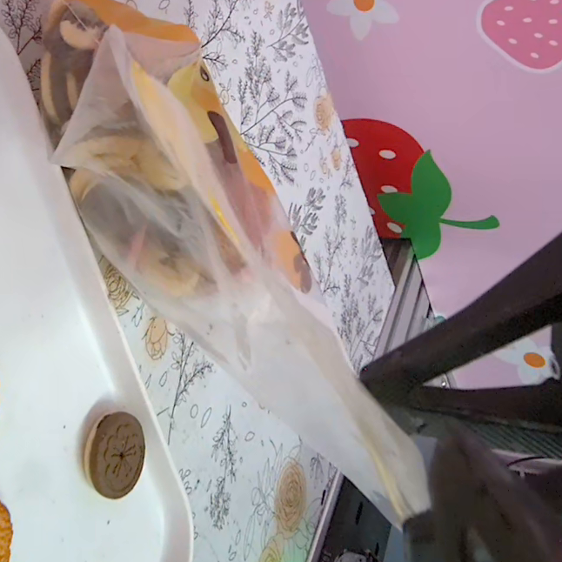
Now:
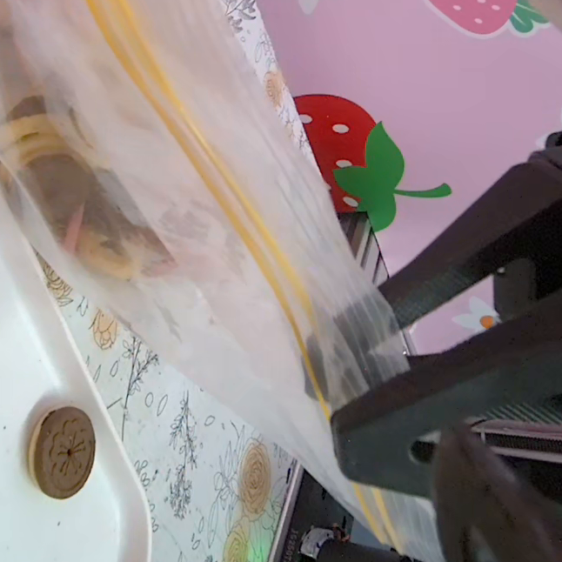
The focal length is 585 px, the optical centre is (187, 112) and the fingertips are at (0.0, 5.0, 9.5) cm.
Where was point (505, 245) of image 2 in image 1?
out of view
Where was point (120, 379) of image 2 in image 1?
[168, 389]
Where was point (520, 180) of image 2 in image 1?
out of view
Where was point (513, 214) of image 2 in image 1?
out of view
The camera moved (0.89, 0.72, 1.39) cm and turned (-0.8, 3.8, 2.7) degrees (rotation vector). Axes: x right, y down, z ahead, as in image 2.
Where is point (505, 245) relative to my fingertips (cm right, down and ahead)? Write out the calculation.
Match in image 1: out of view, so can't triangulate
Depth ≈ 14.0 cm
Right of the camera ≈ 7.6 cm
Down from the camera ≈ 3.0 cm
Offset = (right, down, depth) - fingertips = (7.6, 3.0, 14.0) - (0.0, 5.0, 9.5) = (7.6, -2.0, 4.5) cm
Between the fingers? no
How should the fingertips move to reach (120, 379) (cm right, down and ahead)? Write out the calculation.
Match in image 1: (168, 389)
Lens distortion: small
Corrected for the turn = (168, 389) rotated by (0.8, -3.8, -2.7) degrees = (142, 382)
Parallax in x = 142 - 120 = 22 px
Pixels from centre = 142 - 187 = -45 px
Depth = (focal length · move right - pixels from centre · move ahead) / parallax = (585 · 0.89 - (-45) · 1.39) / 22 = (520.65 - (-62.55)) / 22 = 583.2 / 22 = 26.5 cm
Right of the camera ≈ -3.0 cm
Down from the camera ≈ 11.3 cm
Offset = (right, down, depth) - fingertips = (-3.0, 11.3, 26.5) - (0.0, 5.0, 9.5) = (-3.0, 6.3, 17.0) cm
Between the fingers? no
